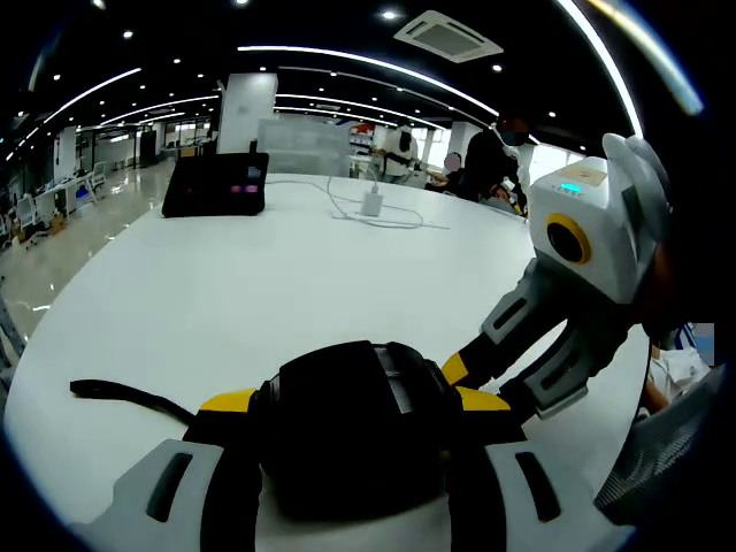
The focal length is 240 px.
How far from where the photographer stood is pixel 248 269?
277mm

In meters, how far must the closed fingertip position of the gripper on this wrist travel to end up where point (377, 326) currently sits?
0.120

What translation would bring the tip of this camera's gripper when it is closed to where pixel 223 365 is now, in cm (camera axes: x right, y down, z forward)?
(-11.0, 0.6, 4.2)

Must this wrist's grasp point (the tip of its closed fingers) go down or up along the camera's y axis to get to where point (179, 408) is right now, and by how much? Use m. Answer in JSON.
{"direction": "down", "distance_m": 0.025}

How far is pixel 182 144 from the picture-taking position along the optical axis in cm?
362.1

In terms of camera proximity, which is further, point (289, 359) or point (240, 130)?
point (240, 130)

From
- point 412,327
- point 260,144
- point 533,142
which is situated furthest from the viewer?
point 533,142

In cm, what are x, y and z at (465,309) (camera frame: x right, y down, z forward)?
(12.7, 3.7, 28.4)

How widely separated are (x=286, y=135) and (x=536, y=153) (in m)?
5.987

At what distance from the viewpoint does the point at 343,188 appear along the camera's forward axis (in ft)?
2.662

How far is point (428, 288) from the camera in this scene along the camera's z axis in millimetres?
315

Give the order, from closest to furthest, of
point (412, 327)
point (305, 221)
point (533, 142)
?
1. point (412, 327)
2. point (305, 221)
3. point (533, 142)

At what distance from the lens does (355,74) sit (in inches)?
131.09

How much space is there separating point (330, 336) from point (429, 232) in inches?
15.68

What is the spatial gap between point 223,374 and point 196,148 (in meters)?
5.625

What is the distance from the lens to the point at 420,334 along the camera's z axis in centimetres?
23.4

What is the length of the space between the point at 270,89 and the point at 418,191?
3910mm

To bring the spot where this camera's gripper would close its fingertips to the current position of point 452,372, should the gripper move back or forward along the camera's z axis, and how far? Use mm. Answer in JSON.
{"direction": "forward", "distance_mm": 29}

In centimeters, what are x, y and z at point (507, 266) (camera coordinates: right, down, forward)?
(30.9, -3.0, 45.4)

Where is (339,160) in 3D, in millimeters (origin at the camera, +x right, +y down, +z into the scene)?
(-116, -603, 1117)

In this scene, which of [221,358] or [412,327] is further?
[412,327]

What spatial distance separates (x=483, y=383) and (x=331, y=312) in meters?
0.156

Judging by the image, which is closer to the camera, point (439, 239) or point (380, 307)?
point (380, 307)

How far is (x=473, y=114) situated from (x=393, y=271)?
570.1cm

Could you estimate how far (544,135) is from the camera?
11.662ft

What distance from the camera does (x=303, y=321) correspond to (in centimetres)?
22.0

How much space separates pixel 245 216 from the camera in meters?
0.433
